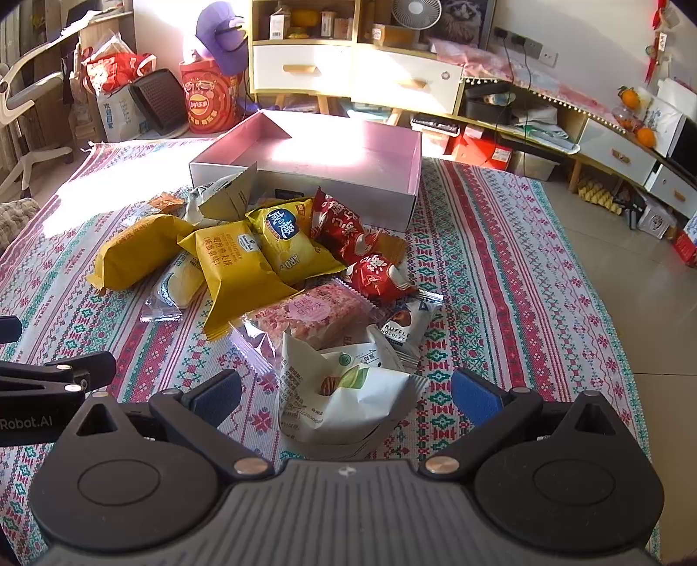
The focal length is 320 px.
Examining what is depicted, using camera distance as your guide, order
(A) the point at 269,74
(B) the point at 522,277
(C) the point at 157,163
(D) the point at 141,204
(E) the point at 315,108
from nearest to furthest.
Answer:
(B) the point at 522,277 < (D) the point at 141,204 < (C) the point at 157,163 < (A) the point at 269,74 < (E) the point at 315,108

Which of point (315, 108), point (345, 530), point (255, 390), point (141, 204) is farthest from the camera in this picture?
point (315, 108)

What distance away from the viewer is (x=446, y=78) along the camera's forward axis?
0.903 meters

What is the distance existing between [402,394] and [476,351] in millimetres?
127

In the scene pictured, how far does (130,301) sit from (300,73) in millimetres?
1074

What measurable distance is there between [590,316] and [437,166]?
293mm

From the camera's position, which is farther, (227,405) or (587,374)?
(587,374)

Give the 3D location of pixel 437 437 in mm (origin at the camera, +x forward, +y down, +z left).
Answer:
(190, 91, -59)

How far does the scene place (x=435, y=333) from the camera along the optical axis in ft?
0.802

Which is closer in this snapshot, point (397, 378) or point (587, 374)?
point (397, 378)

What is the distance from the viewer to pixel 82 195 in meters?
0.347

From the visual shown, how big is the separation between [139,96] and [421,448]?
1555 millimetres

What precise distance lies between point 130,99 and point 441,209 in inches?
57.90

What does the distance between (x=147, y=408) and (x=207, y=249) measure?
0.167 m

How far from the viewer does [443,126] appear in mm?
1063

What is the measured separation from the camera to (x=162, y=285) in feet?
0.742

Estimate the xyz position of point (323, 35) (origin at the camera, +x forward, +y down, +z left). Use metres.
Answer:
(0.937, -0.988, 0.083)

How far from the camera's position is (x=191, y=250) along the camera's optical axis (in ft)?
0.812

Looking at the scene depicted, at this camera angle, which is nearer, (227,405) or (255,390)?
(227,405)

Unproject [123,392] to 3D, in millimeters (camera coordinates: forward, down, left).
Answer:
(191, 71, 163)

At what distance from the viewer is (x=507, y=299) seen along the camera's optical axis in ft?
0.907

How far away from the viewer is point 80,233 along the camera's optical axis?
0.294 m

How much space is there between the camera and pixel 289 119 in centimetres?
43.5
